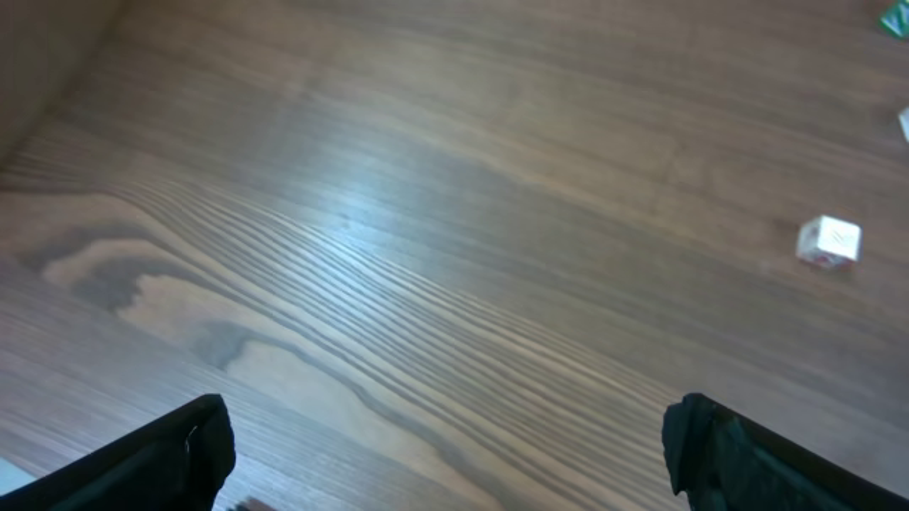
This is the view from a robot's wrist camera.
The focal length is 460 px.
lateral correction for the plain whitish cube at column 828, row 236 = right
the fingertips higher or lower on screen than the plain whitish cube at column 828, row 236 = lower
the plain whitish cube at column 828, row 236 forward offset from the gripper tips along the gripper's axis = 11 inches
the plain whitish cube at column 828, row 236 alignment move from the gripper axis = 12 inches right, then 3 inches down
